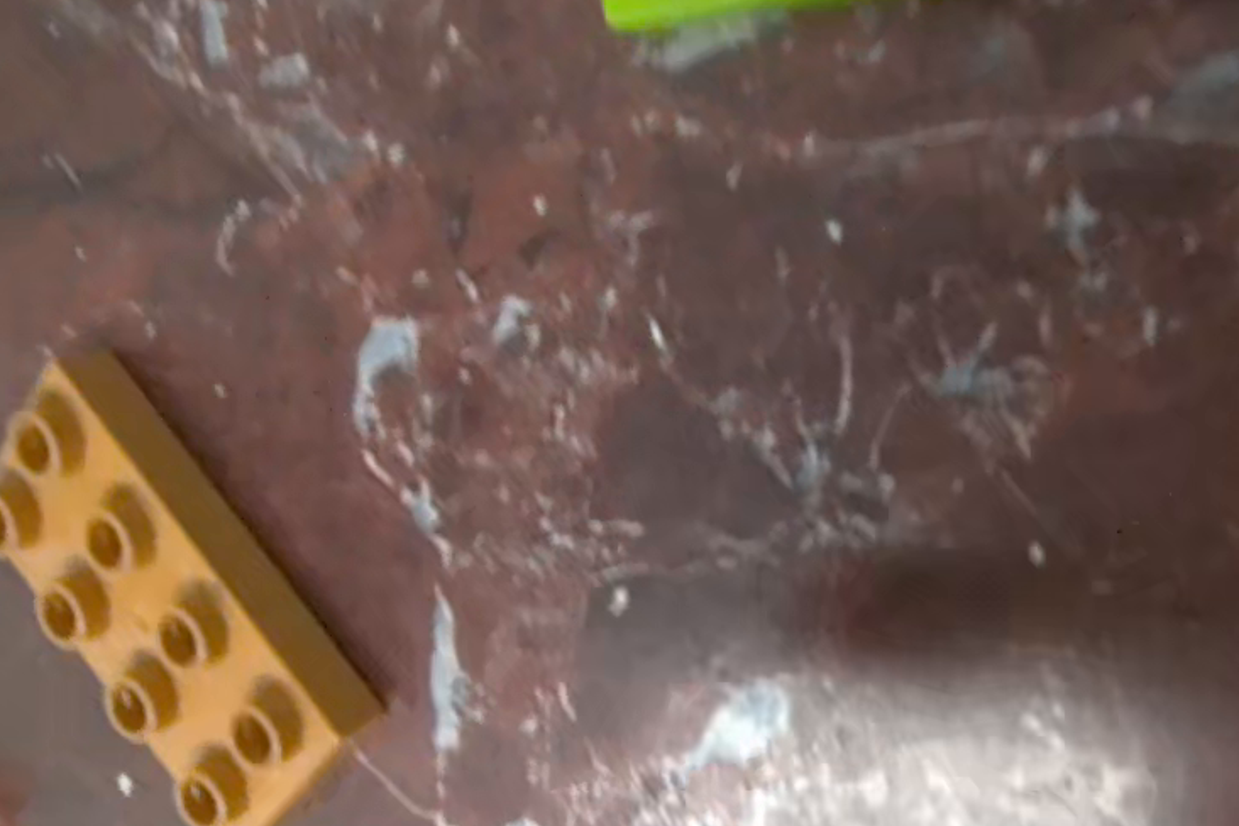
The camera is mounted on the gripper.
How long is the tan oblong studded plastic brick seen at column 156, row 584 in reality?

That's around 6.3 cm.

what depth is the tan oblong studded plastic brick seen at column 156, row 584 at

Approximately 15.9 cm.

